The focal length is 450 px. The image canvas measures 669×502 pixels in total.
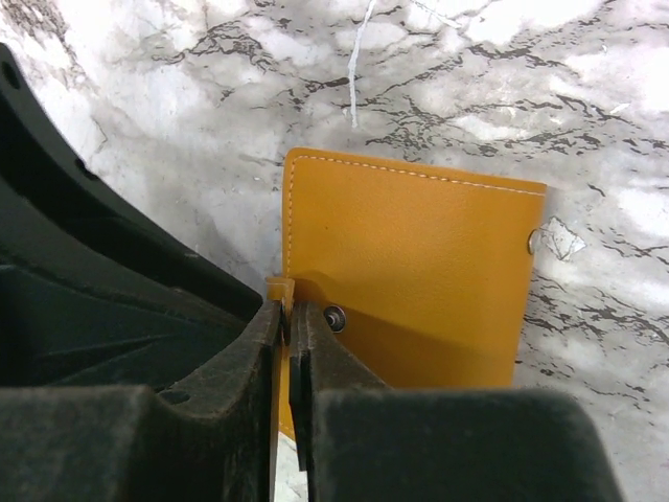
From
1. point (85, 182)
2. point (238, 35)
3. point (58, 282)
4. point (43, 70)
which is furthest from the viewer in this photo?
point (43, 70)

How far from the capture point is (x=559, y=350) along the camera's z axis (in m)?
0.131

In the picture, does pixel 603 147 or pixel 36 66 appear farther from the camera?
pixel 36 66

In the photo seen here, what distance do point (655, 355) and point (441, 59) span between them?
0.327 ft

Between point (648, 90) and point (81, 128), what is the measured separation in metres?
0.242

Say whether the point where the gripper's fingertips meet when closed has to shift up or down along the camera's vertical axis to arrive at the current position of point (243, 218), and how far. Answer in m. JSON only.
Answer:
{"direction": "up", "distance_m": 0.033}

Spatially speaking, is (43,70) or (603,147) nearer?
(603,147)

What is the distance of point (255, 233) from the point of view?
0.181m

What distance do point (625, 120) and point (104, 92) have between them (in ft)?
0.712

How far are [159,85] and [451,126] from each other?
13.2 cm

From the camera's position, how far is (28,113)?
0.123 meters

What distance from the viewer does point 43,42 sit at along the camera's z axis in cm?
23.8

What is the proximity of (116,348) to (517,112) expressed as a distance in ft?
0.437

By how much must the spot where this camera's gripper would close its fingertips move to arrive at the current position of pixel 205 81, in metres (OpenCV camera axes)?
(-0.039, -0.089, 0.035)

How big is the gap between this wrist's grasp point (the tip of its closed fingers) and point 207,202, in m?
0.071

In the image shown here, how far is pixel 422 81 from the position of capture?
140 mm

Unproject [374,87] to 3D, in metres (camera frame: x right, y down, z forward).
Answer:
(0.013, -0.053, 0.148)

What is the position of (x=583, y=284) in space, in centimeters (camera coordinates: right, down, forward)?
(6.8, 0.9, 12.6)

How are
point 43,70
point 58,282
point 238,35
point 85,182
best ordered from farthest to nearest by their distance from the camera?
point 43,70 → point 238,35 → point 85,182 → point 58,282

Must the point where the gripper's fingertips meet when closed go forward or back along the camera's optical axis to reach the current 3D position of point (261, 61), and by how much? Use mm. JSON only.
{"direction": "forward", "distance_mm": 20}

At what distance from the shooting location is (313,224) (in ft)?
0.474

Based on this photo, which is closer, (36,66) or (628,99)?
(628,99)

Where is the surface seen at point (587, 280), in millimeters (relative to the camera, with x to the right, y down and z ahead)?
(68, 8, 125)

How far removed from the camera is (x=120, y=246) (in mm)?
143

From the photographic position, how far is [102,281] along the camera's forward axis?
0.114 meters

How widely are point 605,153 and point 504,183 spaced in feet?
0.090

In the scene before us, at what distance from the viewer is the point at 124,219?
14.1 cm
